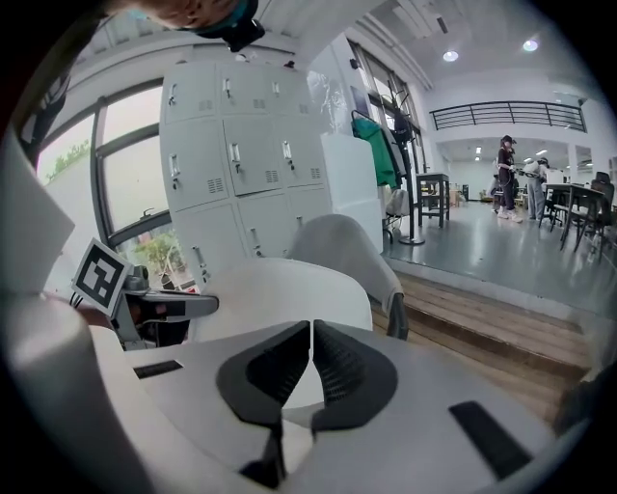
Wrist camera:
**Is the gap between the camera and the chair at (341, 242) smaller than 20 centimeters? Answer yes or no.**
no

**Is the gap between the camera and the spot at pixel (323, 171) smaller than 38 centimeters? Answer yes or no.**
no

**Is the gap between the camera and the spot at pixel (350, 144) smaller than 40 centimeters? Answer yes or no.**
no

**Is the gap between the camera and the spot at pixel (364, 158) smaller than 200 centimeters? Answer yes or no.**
yes

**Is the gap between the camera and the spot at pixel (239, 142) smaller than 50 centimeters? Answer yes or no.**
no

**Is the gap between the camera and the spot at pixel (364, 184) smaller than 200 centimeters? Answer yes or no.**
yes

